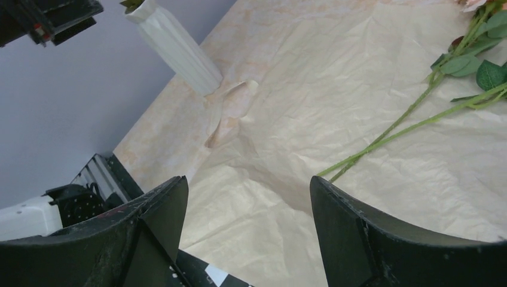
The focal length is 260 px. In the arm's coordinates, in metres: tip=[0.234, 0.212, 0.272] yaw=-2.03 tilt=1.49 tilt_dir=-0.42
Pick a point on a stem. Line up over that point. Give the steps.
Stem: pixel (488, 94)
Going straight down, the gripper lands at: (336, 261)
Gap right in the picture ≈ 0.233 m
Gap up in the picture ≈ 0.174 m
Picture right, in the arm's axes = (cos(yaw), sin(yaw)) = (cos(-2.03), sin(-2.03)) = (-0.443, -0.896)
Picture up, in the arm's axes = (-sin(yaw), cos(yaw)) = (0.896, -0.443)
Move = gap right × picture right + gap up × picture up = 0.233 × (-0.443, -0.896) + 0.174 × (0.896, -0.443) = (0.053, -0.286) m
Target = tip + move = (0.234, 0.212) + (0.053, -0.286) = (0.287, -0.074) m
Distance to move = √(0.053² + (-0.286)²) = 0.291 m
Already lined up (within 0.02 m)? 0.291 ≥ 0.02, so no
